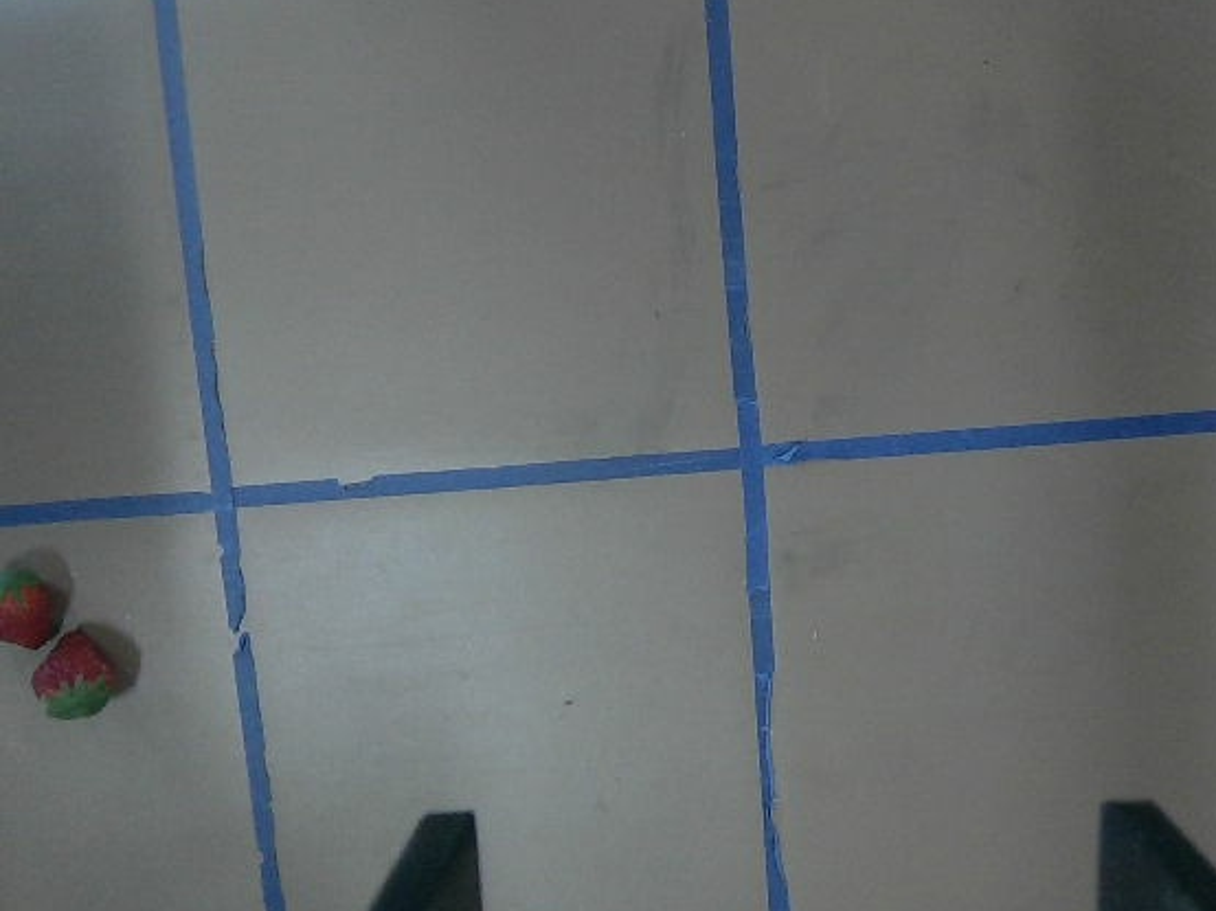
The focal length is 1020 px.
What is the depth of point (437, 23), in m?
0.443
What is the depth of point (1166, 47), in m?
0.439
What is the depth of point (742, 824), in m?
0.483
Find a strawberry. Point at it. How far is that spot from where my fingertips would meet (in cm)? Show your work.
Where the fingertips would meet: pixel (782, 831), depth ≈ 16.0 cm
Strawberry: pixel (75, 681), depth ≈ 45.3 cm
Forward = object depth - fingertip depth = 45.3 - 16.0 = 29.3 cm
Right of the fingertips ≈ -29.3 cm
Down from the fingertips ≈ 3.9 cm
Total distance = √(forward² + right² + down²) = √(29.3² + (-29.3)² + 3.9²) = 41.6 cm
